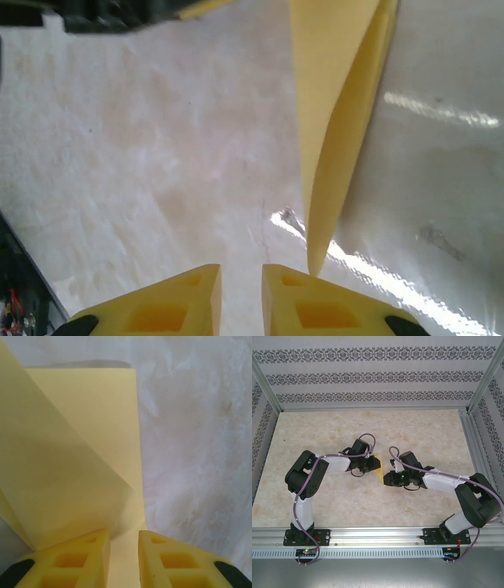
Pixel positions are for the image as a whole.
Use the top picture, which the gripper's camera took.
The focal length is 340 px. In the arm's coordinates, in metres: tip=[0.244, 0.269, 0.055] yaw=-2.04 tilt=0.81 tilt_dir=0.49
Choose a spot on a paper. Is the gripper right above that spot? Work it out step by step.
Paper: at (343, 88)
Where the gripper would land: (317, 244)
Error right in the image ~ 0.010 m
Error up in the image ~ 0.057 m
Image right, in the arm's axes = (cos(yaw), sin(yaw)) = (cos(-2.04), sin(-2.04)) = (-0.452, -0.892)
Image up, in the arm's axes = (-sin(yaw), cos(yaw)) = (0.892, -0.452)
Move = error right * image right + error up * image up = 0.010 * (-0.452, -0.892) + 0.057 * (0.892, -0.452) = (0.046, -0.035) m
Goal = tip + move = (0.244, 0.269) + (0.046, -0.035) = (0.290, 0.234) m
Distance to move = sqrt(0.046**2 + (-0.035)**2) = 0.058 m
Lined up (within 0.02 m)? 0.058 >= 0.02, so no
